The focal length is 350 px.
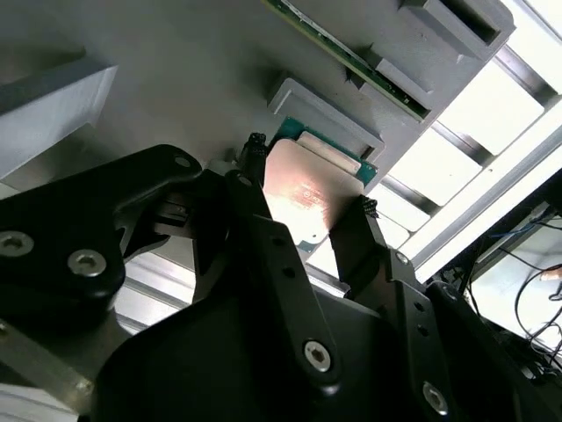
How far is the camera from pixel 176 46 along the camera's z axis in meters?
0.15

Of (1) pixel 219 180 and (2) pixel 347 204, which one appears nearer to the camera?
(1) pixel 219 180

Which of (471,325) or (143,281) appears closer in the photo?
(471,325)

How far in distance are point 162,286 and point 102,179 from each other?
177mm

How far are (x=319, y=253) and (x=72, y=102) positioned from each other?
158 millimetres

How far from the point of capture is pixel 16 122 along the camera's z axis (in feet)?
0.35

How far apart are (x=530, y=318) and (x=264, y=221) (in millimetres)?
1611

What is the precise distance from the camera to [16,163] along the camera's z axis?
12.2 cm

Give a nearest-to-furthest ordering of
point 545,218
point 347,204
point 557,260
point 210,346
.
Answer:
point 210,346
point 347,204
point 545,218
point 557,260

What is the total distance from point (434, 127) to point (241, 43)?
0.349ft

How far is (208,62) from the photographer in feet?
0.52

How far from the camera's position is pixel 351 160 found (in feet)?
0.46

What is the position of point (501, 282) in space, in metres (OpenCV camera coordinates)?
(0.779, 0.256, 1.209)

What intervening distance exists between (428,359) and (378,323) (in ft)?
0.05

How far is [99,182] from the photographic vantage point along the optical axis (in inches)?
3.29

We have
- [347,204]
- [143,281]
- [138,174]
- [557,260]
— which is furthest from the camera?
[557,260]

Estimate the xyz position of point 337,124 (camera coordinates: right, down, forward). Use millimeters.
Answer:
(27, -40, 163)

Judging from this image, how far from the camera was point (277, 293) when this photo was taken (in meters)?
0.07

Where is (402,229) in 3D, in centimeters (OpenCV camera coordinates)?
(7.7, 1.3, 21.8)

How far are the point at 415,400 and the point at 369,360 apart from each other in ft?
0.04

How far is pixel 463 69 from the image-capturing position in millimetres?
159

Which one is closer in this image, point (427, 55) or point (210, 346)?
point (210, 346)

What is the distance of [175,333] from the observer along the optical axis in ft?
0.20
